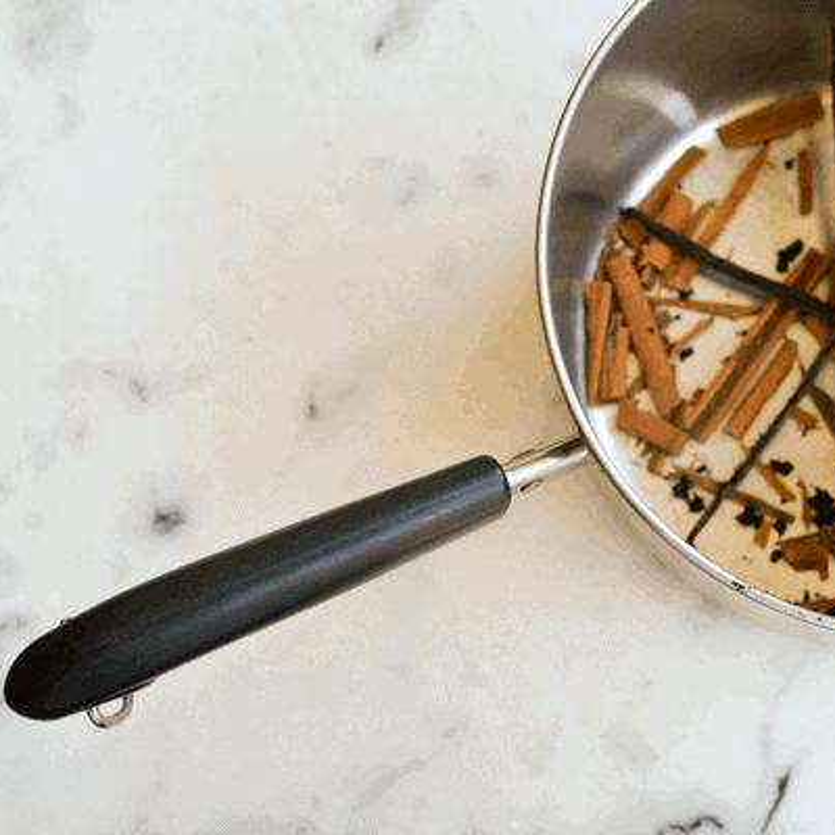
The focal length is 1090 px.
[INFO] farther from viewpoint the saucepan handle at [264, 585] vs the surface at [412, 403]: surface at [412, 403]
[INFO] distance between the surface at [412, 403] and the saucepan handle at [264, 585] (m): 0.109
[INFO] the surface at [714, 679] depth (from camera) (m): 0.334
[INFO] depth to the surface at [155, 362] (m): 0.352
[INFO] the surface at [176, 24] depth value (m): 0.368
